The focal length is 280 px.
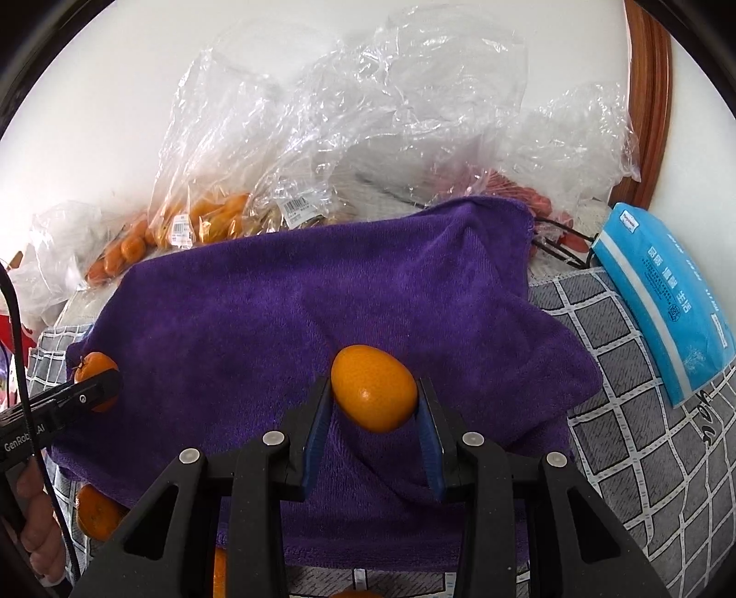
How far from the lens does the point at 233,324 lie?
7.51 inches

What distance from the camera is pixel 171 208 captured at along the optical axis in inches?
10.27

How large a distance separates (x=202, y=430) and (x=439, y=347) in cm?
15.3

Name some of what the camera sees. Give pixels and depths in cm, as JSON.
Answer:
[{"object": "smooth oval orange fruit", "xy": [374, 394], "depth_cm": 10.0}]

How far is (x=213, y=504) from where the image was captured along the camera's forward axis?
0.056 m

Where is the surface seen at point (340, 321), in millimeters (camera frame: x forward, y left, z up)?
(180, 21, -5)

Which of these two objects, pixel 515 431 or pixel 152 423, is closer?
pixel 515 431

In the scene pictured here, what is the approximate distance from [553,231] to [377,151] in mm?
169

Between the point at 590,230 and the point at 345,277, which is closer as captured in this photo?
the point at 345,277

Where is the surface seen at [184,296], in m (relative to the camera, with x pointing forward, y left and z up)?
(0.211, 0.167, 0.015)

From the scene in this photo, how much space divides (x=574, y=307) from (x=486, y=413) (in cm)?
12.1

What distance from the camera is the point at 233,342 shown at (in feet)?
0.589

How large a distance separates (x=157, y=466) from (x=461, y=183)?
30.5 centimetres

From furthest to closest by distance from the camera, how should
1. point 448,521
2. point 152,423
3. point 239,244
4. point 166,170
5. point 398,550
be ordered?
point 166,170 > point 239,244 > point 152,423 > point 448,521 > point 398,550

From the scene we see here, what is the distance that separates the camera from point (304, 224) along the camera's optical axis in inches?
9.24

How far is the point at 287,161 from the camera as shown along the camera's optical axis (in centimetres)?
21.4

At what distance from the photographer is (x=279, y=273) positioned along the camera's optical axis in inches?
8.42

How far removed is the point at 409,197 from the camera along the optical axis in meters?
0.228
